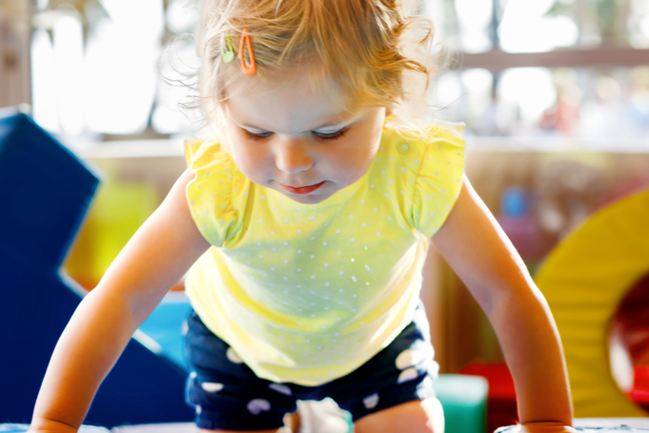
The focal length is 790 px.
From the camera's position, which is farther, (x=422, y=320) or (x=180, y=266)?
(x=422, y=320)

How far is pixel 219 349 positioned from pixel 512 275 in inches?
17.5

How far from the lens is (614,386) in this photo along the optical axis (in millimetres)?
1319

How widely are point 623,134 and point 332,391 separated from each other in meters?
1.50

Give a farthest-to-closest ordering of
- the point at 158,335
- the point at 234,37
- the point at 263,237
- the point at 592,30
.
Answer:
the point at 592,30 > the point at 158,335 > the point at 263,237 > the point at 234,37

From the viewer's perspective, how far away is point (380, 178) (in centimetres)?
94

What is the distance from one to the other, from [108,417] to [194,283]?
0.26 metres

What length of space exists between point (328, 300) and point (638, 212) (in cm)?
72

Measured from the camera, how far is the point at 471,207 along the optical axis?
2.94 ft

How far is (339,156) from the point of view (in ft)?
2.56

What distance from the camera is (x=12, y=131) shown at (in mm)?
1192

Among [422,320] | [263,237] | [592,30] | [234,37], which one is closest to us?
[234,37]

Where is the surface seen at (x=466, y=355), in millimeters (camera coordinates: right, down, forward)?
(363, 355, 2026)

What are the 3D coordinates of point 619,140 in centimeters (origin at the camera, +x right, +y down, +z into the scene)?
(77, -20, 206)

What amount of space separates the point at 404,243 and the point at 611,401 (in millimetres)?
586

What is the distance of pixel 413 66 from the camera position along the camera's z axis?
0.82 m

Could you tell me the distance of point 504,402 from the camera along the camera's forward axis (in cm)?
156

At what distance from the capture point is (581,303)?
55.0 inches

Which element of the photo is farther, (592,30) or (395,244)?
(592,30)

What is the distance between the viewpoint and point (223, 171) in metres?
0.92

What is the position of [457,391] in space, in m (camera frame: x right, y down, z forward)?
(0.23, 0.30, 1.34)

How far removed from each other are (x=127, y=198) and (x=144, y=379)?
0.94 m

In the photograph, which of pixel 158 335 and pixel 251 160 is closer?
pixel 251 160
